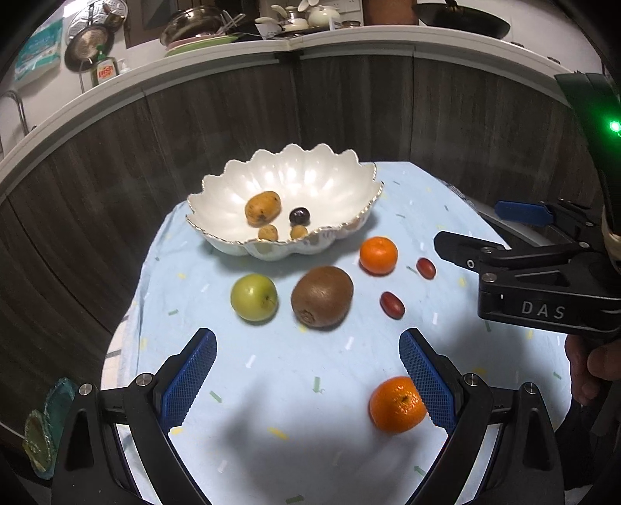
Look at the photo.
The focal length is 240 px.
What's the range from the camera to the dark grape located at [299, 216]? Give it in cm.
Maybe 32.5 centimetres.
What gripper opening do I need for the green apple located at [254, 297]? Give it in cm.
About 4.8 centimetres.
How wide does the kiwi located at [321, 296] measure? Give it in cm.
5.5 centimetres
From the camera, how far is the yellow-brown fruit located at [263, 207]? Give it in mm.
Looks like 329 millimetres.
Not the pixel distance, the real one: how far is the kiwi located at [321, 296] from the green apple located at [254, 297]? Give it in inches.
That's roughly 2.5 inches.
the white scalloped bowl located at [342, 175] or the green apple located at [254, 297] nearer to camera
The green apple, it seems.
